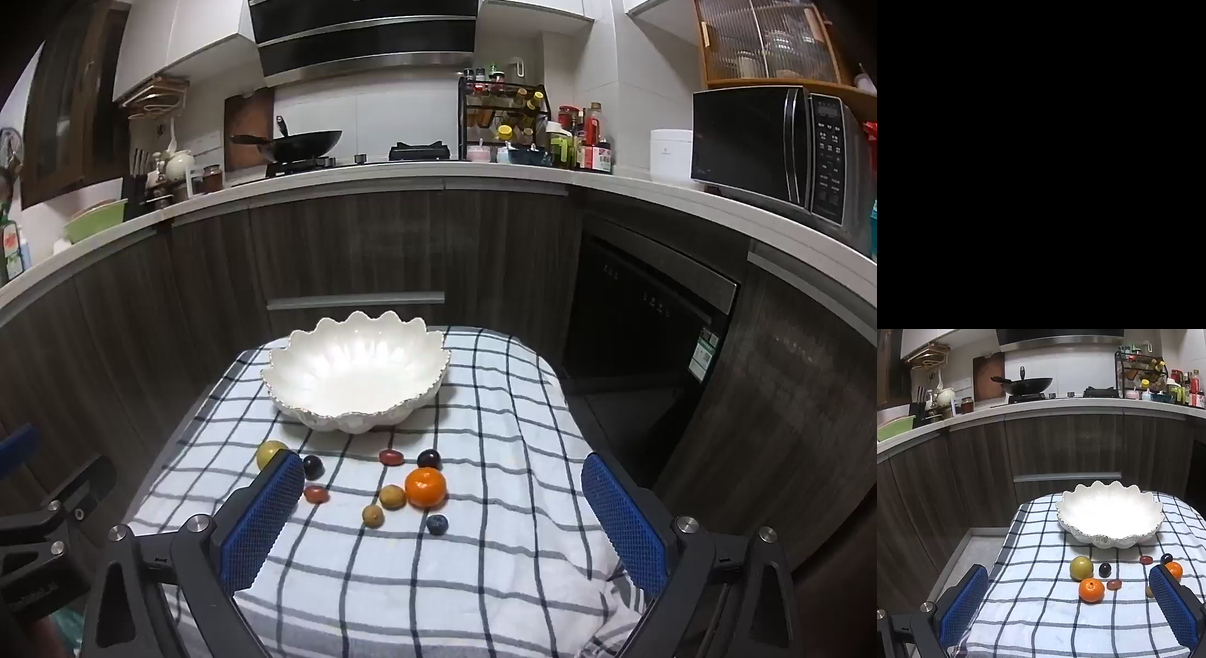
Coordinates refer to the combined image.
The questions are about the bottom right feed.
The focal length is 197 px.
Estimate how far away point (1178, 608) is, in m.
0.072
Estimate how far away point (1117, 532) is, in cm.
49.3
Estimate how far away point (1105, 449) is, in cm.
94.0
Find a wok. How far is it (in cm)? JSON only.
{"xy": [1027, 385], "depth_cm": 94.2}
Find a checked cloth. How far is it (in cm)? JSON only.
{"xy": [1039, 637], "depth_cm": 26.5}
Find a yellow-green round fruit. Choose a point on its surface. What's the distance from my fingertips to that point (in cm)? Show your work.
Where the fingertips would meet: pixel (1067, 561), depth ≈ 13.1 cm
Yellow-green round fruit: pixel (1081, 567), depth ≈ 36.0 cm
Ahead = object depth − fingertip depth = 36.0 − 13.1 = 22.9 cm
Right of the fingertips ≈ 2.6 cm
Down from the fingertips ≈ 7.5 cm
Total distance = √(ahead² + right² + down²) = √(22.9² + 2.6² + 7.5²) = 24.2 cm
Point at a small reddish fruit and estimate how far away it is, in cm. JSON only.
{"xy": [1115, 584], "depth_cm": 34.4}
